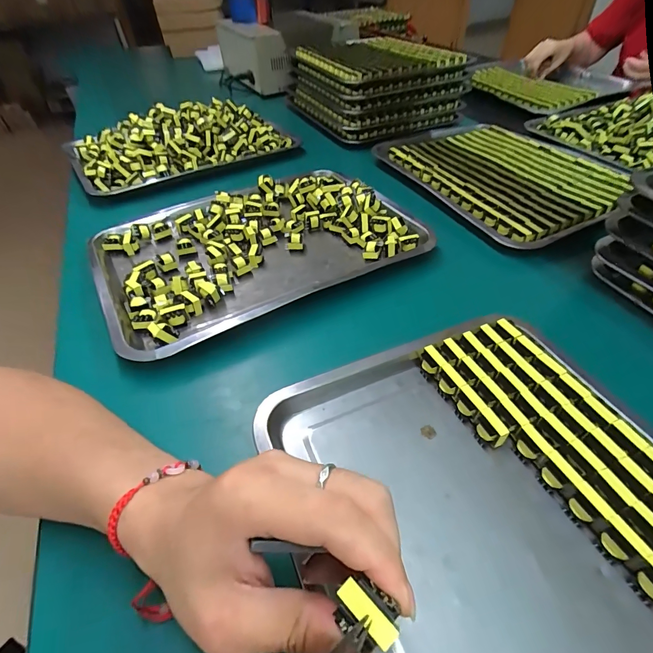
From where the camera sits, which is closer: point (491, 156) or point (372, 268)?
point (372, 268)

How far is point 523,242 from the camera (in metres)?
0.467

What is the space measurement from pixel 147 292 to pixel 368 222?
0.278m

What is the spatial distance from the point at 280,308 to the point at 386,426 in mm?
159

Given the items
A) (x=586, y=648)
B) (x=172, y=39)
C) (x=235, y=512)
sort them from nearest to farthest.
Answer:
(x=235, y=512) → (x=586, y=648) → (x=172, y=39)

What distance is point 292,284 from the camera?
44.6cm

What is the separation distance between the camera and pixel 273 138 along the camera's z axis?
2.425 feet

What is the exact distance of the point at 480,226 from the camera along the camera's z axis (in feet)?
1.688

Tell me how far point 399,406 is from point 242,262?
0.839ft

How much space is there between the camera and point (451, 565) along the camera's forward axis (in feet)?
0.784

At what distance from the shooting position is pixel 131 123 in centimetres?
69.0

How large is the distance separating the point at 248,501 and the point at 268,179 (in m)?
0.508

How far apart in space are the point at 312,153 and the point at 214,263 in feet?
1.321

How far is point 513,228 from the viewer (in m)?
0.479

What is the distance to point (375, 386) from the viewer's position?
33.7cm

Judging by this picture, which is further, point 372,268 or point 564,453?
point 372,268

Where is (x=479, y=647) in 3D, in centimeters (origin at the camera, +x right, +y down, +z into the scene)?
(8.6, 18.1, 20.9)

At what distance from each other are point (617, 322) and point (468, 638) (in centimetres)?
37.5

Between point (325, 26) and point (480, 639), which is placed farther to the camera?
point (325, 26)

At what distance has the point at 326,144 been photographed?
792 millimetres

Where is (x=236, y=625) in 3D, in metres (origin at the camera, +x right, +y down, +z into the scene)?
(-0.035, 0.115, 0.145)

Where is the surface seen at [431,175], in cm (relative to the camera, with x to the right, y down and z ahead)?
(16.4, -23.4, 58.9)

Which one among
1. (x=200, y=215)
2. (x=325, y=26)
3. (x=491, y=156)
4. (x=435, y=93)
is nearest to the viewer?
(x=200, y=215)
